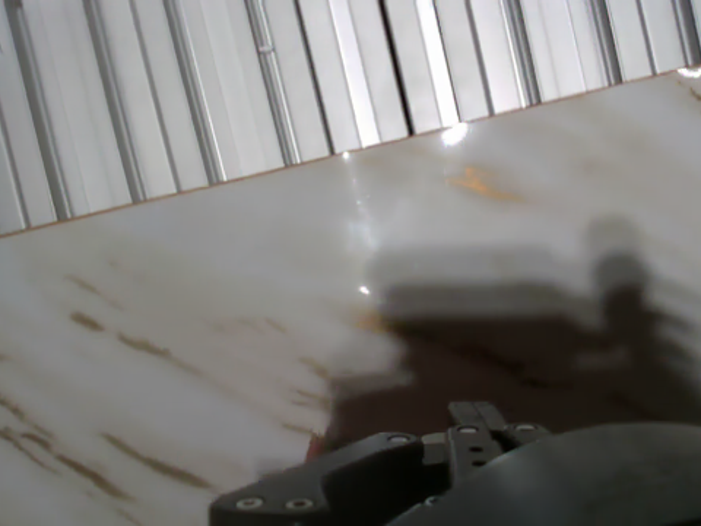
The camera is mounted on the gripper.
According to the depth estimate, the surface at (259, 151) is 14.8 in from the camera.
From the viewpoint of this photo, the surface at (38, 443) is 15.2 in away.
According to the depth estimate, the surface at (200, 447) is 15.1 in from the camera.
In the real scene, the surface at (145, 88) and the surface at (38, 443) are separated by 8.4 in, point to point.
